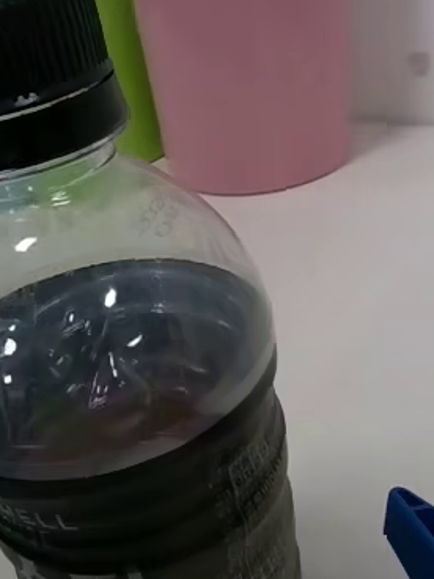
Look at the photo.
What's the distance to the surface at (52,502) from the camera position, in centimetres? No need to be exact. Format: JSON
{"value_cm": 10}
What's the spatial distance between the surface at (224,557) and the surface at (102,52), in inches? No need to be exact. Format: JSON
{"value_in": 4}
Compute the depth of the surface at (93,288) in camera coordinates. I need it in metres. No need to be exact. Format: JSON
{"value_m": 0.09}
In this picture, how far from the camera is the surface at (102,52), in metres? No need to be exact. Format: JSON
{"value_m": 0.09}
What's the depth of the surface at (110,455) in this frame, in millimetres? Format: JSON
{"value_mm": 92}
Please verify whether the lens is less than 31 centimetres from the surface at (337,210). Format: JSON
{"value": false}
